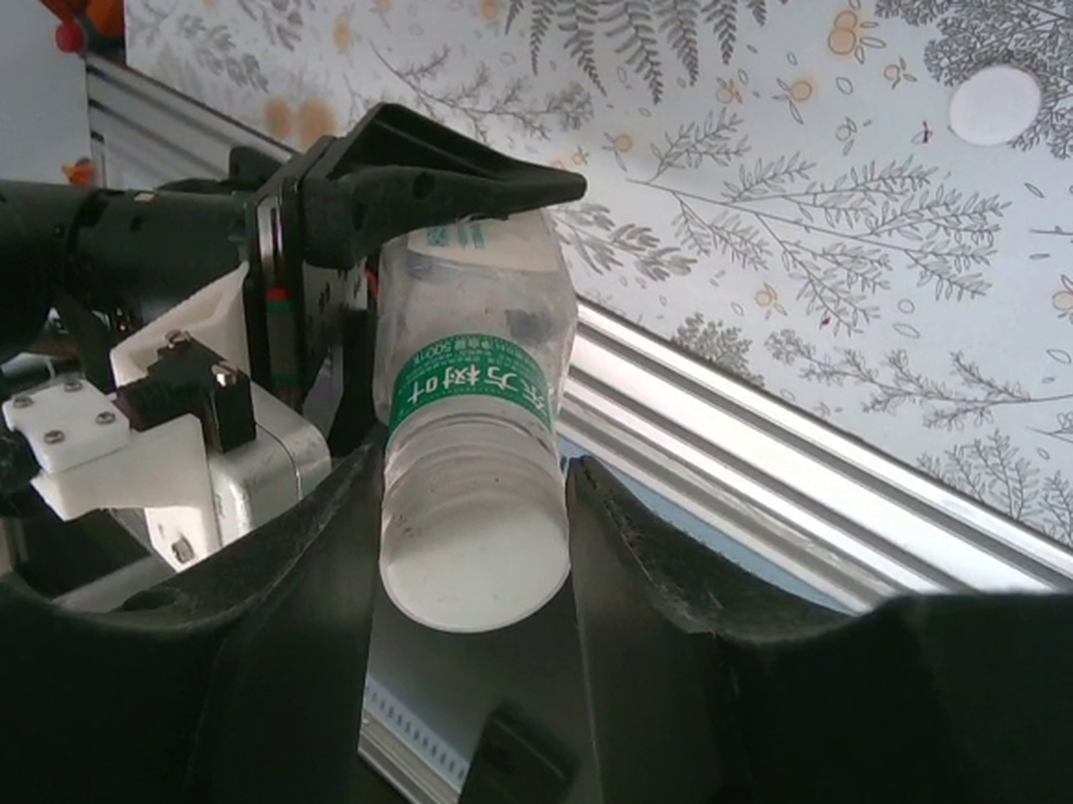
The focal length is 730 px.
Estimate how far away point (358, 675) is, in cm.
11.0
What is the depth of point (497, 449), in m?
0.145
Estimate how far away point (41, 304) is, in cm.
20.3
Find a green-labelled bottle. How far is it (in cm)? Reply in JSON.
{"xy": [471, 393], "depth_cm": 16.2}
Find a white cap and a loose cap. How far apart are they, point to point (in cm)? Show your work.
White cap: pixel (471, 578), depth ~ 14.3 cm
Loose cap: pixel (996, 104), depth ~ 28.2 cm
Gap in the image plane ~ 24.9 cm
Depth gap = 28.2 - 14.3 = 13.9 cm
Total distance = sqrt(gap in the image plane**2 + depth gap**2) = sqrt(24.9**2 + 13.9**2) = 28.5 cm
